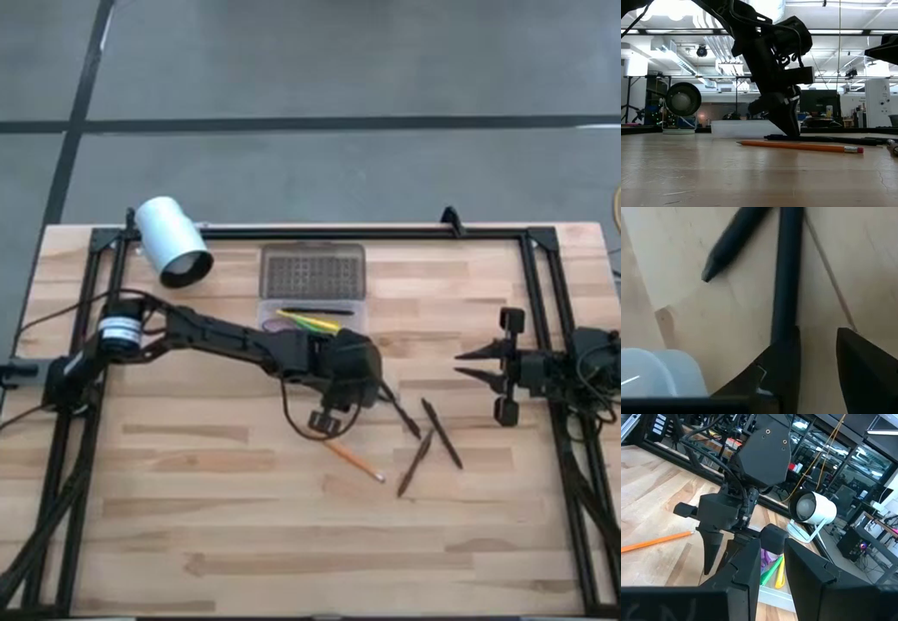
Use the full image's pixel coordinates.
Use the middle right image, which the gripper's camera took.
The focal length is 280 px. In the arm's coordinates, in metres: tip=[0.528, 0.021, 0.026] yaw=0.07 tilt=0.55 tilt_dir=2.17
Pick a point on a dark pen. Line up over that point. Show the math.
Dark pen: at (786, 262)
Going straight down, the gripper lands at: (821, 338)
Error right in the picture ≈ -0.012 m
Error up in the picture ≈ 0.031 m
Picture right, in the arm's axes = (cos(yaw), sin(yaw)) = (cos(0.07), sin(0.07)) = (0.998, 0.070)
Picture up, in the arm's axes = (-sin(yaw), cos(yaw)) = (-0.070, 0.998)
Move = error right · picture right + error up · picture up = -0.012 · (0.998, 0.070) + 0.031 · (-0.070, 0.998) = (-0.014, 0.030) m
Target = tip + move = (0.528, 0.021) + (-0.014, 0.030) = (0.514, 0.051) m
Distance to move = √((-0.014)² + 0.030²) = 0.033 m
Lined up before moving (within 0.02 m)? 0.033 ≥ 0.02, so no
